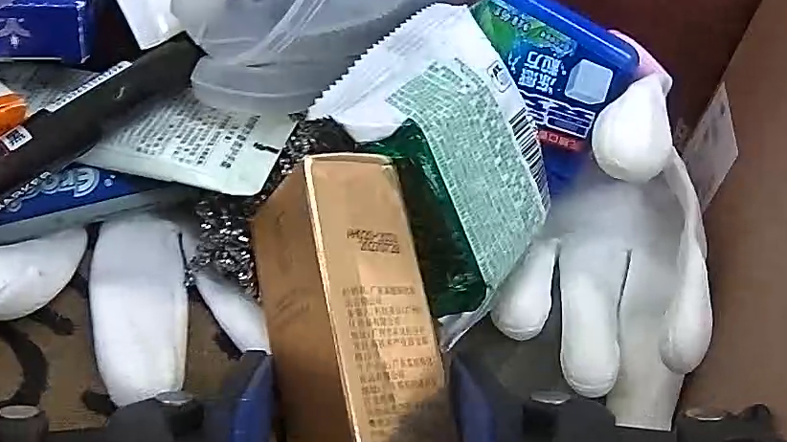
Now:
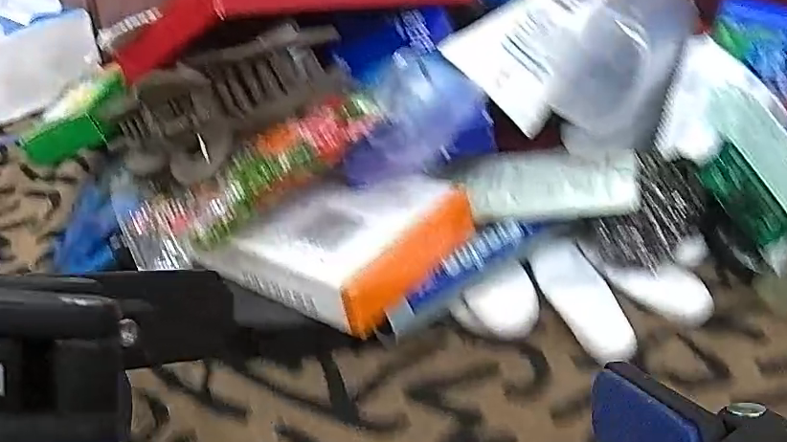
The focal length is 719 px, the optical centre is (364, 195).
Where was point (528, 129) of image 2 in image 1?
[145, 40]
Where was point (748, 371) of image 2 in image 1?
out of view
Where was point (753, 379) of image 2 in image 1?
out of view
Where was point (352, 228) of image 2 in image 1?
out of view
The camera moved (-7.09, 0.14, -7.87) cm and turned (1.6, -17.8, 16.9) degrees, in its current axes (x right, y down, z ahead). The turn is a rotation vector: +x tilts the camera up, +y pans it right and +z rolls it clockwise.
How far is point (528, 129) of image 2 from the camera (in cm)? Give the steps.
Same point in image 1: (145, 40)
Lens distortion: too large to triangulate
Depth by eye ≈ 26.6 cm
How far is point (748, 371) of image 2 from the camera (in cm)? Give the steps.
Same point in image 1: out of view, so can't triangulate
Depth by eye ≈ 21.9 cm
